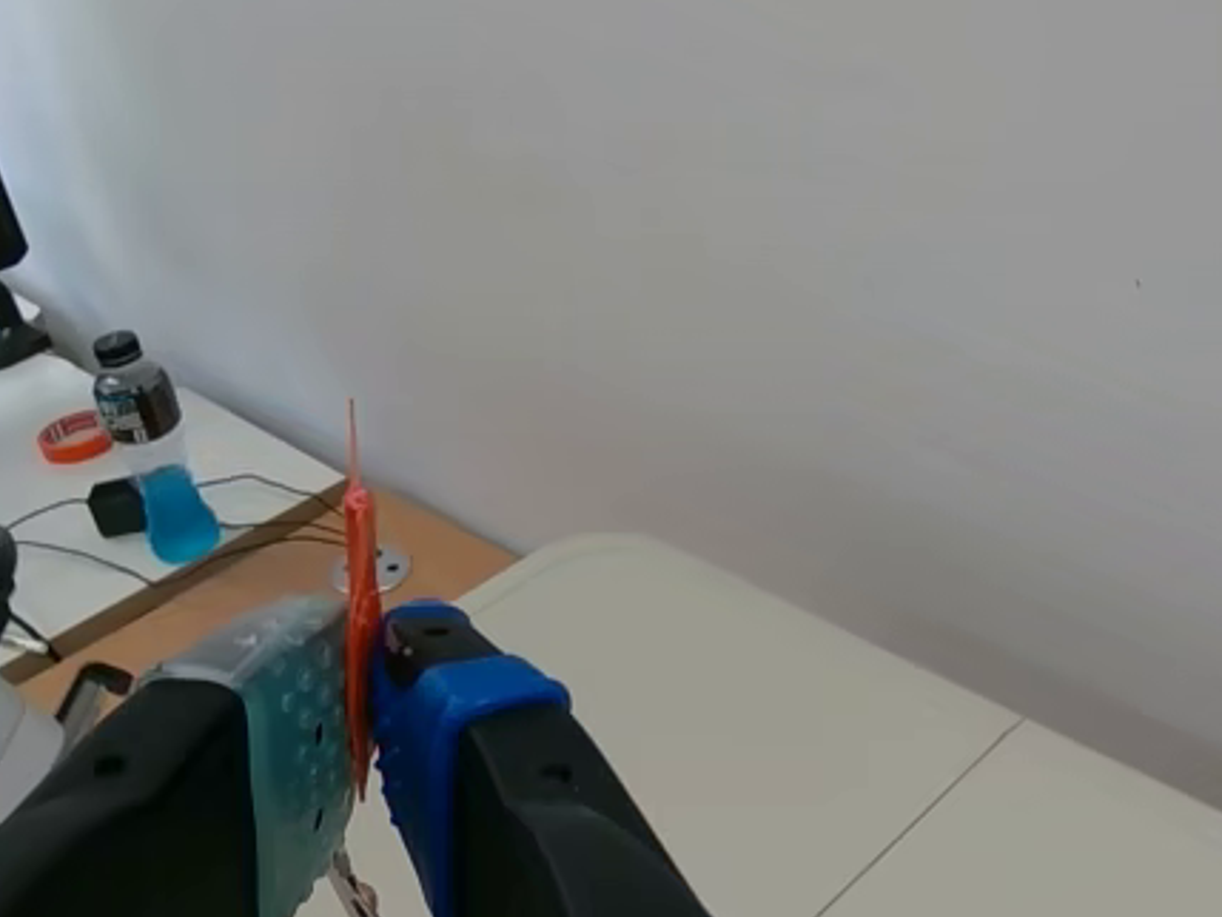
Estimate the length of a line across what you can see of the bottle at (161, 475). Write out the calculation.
True size ≈ 22.5 cm
Endpoints: (114, 334), (189, 559)
Size in pixels = √((189 − 114)² + (559 − 334)²) = 237 px
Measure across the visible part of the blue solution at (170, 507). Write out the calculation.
True size ≈ 9.1 cm
Endpoints: (154, 475), (196, 559)
Size in pixels = √((196 − 154)² + (559 − 475)²) = 94 px
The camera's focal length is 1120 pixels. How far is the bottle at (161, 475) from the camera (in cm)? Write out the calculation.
Depth = focal length × true size / size in pixels = 1120 × 22.5 / 237 = 106.3 cm
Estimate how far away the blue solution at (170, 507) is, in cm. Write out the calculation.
Depth = focal length × true size / size in pixels = 1120 × 9.1 / 94 = 108.4 cm
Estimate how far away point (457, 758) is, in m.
0.104
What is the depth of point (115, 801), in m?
0.084
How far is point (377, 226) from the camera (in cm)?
93.4
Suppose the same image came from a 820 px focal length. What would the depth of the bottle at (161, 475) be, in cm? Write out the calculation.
Depth = focal length × true size / size in pixels = 820 × 22.5 / 237 = 77.8 cm
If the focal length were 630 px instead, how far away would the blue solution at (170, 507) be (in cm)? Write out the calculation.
Depth = focal length × true size / size in pixels = 630 × 9.1 / 94 = 61.0 cm
